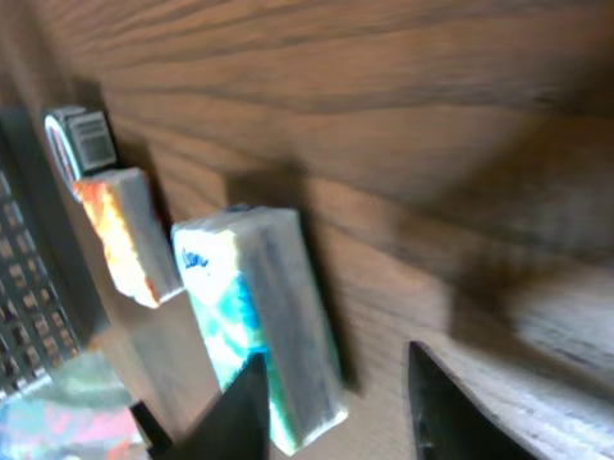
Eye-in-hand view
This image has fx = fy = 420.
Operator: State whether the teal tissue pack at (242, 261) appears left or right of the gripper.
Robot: left
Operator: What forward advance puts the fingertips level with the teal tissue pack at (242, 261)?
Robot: 2.8 centimeters
